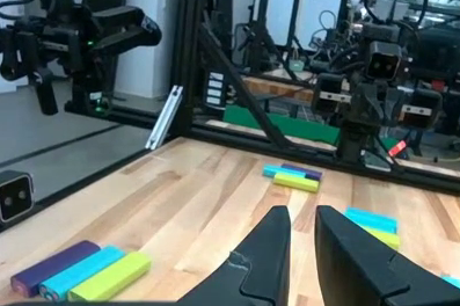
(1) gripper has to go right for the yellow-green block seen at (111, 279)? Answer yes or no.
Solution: No
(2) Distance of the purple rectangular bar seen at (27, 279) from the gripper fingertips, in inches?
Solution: Approximately 12.4 inches
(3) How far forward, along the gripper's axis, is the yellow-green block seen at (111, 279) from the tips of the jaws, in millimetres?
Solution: Approximately 183 millimetres
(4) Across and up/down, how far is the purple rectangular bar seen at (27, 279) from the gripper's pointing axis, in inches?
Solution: Left: 8.7 inches; down: 5.9 inches
